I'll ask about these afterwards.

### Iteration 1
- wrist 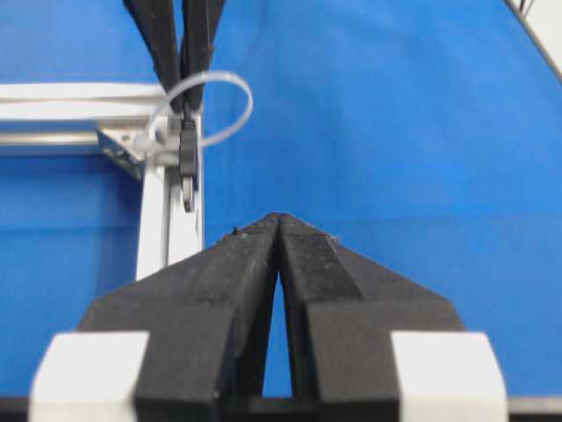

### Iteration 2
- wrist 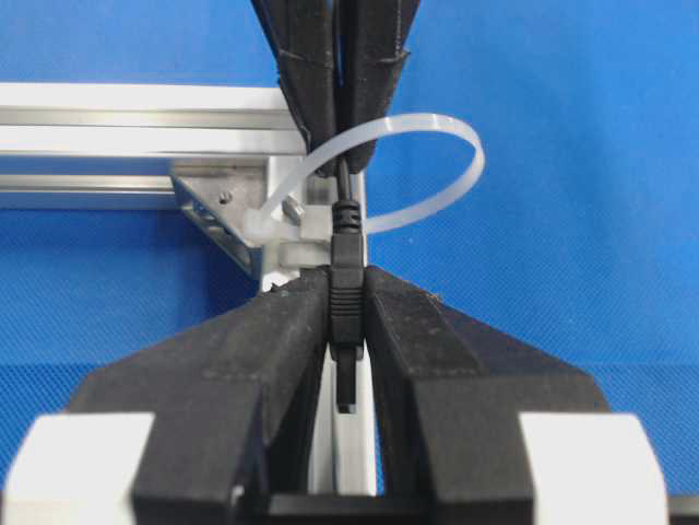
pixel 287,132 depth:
210mm
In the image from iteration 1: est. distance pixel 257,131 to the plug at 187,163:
112mm
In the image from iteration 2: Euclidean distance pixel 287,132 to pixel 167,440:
154mm
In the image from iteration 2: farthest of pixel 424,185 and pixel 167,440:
Pixel 424,185
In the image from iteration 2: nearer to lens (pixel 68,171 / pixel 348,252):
Pixel 348,252
